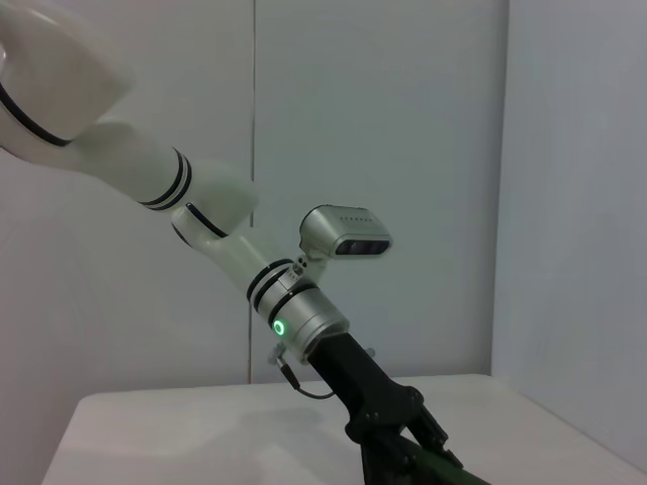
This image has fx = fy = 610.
Operator: The surface at (545, 205) is how far from the surface at (484, 254)? No need to be exact.
Robot: ~5 inches.
Operator: Give the depth of the surface at (76, 458) relative to the camera. No need to be exact.
Robot: ~24 inches.
Operator: Has the surface at (330, 73) got more than 60 inches of space between it and the camera? Reply YES or NO.
Robot: NO.
Operator: Estimate the distance that separates the surface at (330, 73) and the surface at (50, 335). No need to be exact.
Robot: ~19 inches.
Operator: the depth at the surface at (86, 47)? No need to be exact.
Robot: ~15 inches.
